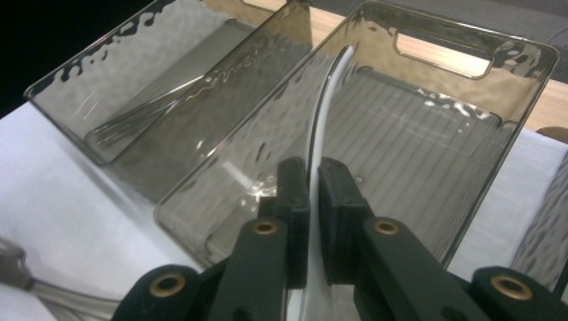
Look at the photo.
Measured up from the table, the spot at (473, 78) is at 32 mm.
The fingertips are 135 mm off the table.
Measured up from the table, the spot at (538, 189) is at 0 mm.
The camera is 235 mm above the table.
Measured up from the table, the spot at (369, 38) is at 38 mm.
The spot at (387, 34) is 48 mm above the table.
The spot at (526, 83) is 46 mm above the table.
